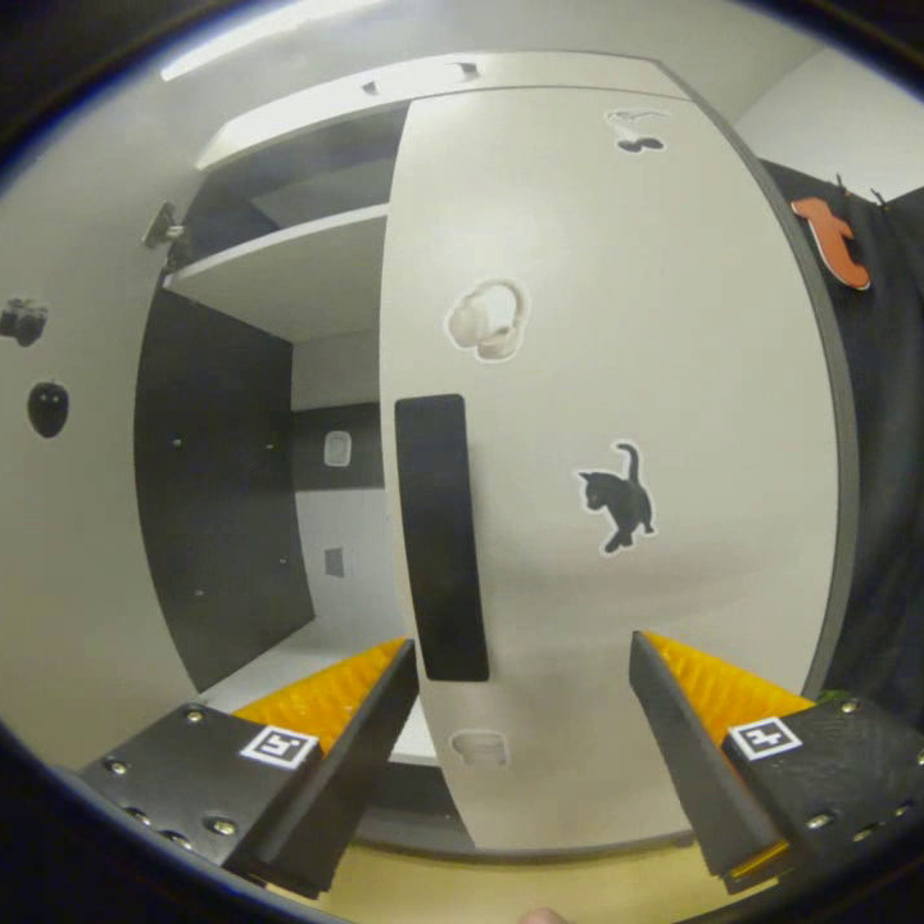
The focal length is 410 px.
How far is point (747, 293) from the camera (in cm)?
18.8
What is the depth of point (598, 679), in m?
0.20
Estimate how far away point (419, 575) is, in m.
0.17
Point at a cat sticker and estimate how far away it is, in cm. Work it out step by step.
Location: (615, 492)
Edges: (584, 505), (647, 490)
Span in the image = √((647 − 584)² + (505 − 490)²) = 65 px
Actual span ≈ 3.2 cm
Depth = focal length × actual span ÷ span in the image = 410 × 3.2 ÷ 65 = 20.2 cm
